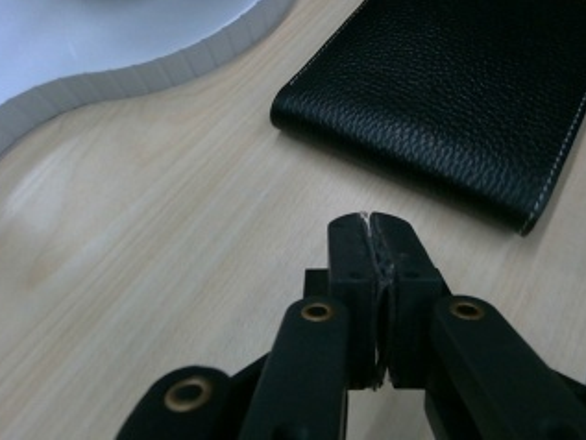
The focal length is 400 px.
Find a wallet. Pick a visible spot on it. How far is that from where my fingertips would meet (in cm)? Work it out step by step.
Where the fingertips would meet: at (368, 245), depth ~ 11.4 cm
Wallet: at (444, 89), depth ~ 14.5 cm
Forward = object depth - fingertip depth = 14.5 - 11.4 = 3.1 cm
Right of the fingertips ~ 3.0 cm
Down from the fingertips ~ -5.4 cm
Total distance = sqrt(forward**2 + right**2 + down**2) = sqrt(3.1**2 + 3.0**2 + (-5.4)**2) = 6.9 cm
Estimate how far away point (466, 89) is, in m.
0.144
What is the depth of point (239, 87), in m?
0.171
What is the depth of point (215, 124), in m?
0.162
